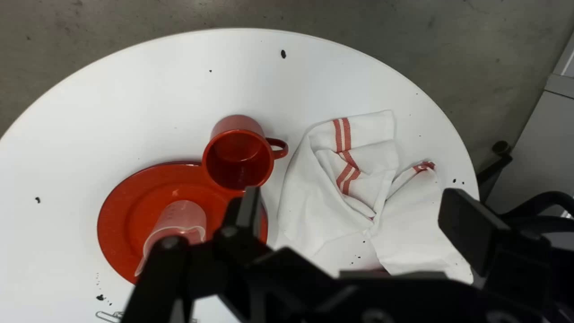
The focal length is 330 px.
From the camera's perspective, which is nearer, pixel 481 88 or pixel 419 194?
pixel 419 194

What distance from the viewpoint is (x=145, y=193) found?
1.594 ft

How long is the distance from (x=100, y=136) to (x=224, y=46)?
0.22 metres

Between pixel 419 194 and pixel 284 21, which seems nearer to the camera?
pixel 419 194

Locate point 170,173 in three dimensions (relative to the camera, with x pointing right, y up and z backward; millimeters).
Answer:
(-169, -18, -477)

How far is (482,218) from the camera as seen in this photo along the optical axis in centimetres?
12.9

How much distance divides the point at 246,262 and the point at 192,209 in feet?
1.33

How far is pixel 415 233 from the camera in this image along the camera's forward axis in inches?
21.21

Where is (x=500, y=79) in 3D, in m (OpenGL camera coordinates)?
(0.852, 0.328, -1.313)

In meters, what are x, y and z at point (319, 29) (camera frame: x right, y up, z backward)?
(0.115, 0.464, -1.157)

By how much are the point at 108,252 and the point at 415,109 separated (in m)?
0.52

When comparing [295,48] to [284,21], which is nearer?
[295,48]

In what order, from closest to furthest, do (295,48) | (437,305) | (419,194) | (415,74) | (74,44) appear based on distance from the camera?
(437,305) < (295,48) < (419,194) < (74,44) < (415,74)

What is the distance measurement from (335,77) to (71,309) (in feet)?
1.97

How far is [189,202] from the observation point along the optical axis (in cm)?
50.0

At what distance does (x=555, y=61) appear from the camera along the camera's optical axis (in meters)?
1.31

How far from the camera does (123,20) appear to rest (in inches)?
42.26

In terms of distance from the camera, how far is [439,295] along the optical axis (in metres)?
0.09

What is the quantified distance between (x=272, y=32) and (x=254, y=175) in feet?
0.63

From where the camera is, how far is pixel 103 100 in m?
0.45

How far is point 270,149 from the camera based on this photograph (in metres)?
0.41

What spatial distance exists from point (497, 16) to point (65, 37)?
1.50m

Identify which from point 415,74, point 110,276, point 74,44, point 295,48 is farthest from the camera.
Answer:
point 415,74
